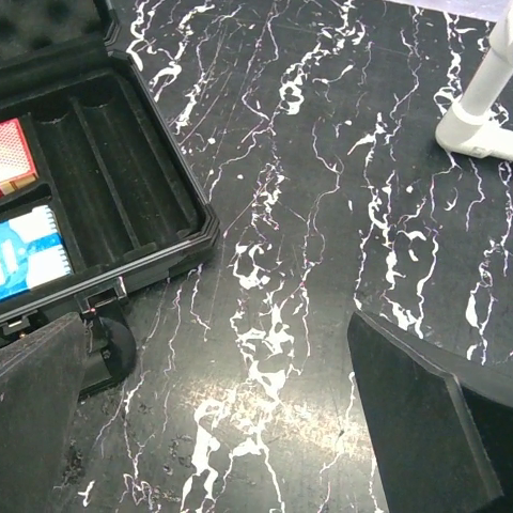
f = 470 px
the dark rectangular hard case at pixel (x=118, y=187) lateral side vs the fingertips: Left
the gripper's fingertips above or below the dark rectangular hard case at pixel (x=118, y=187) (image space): Below
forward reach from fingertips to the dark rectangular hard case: 0.232 m
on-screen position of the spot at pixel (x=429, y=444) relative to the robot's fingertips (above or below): Below
